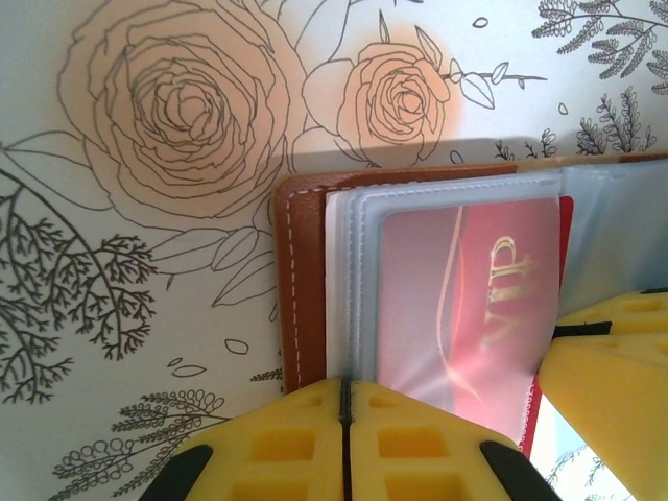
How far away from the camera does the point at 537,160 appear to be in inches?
4.26

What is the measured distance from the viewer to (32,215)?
0.063 m

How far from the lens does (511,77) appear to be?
0.098 metres

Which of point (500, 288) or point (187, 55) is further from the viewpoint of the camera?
point (500, 288)

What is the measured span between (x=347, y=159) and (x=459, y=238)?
3.0 cm

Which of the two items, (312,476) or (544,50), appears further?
(544,50)

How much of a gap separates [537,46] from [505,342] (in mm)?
74

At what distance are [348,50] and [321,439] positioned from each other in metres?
0.071

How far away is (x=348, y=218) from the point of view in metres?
0.078

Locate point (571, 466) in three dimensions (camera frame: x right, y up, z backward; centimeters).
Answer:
(9.2, -8.4, -15.8)

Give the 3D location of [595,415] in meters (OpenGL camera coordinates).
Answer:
(0.060, -0.038, -0.094)

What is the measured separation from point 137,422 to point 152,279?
1.15 inches

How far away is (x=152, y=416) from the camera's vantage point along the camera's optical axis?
80mm

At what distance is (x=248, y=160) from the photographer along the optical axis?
0.249 ft

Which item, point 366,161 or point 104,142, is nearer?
point 104,142

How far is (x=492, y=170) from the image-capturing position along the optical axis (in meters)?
0.097

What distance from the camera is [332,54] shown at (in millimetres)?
78

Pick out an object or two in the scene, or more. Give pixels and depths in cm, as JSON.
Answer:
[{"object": "tabletop", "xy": [157, 282], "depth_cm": 7.4}, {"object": "credit card", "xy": [459, 303], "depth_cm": 9.4}, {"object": "card holder", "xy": [297, 282], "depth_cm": 8.1}]
